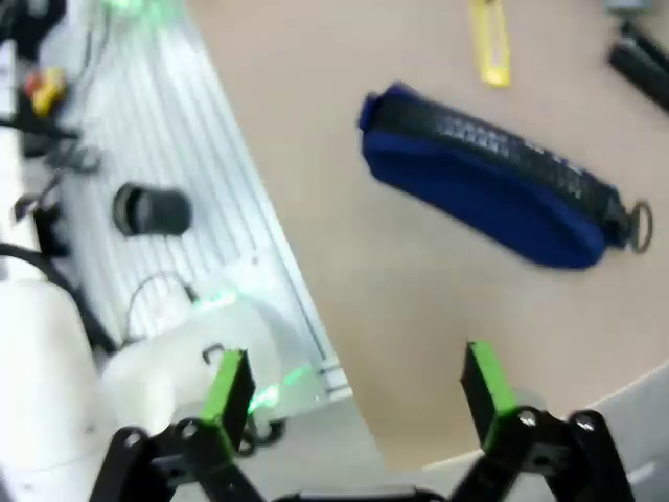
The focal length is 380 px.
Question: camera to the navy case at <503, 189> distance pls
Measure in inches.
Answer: 10.1 in from the camera.

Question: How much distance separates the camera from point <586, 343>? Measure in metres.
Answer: Somewhere near 0.288 m.

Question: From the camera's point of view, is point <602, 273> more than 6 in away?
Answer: yes

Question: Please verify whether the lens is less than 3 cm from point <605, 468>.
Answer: no

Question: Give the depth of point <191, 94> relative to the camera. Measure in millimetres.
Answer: Around 553 mm.

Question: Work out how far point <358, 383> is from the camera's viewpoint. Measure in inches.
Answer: 13.8 in from the camera.

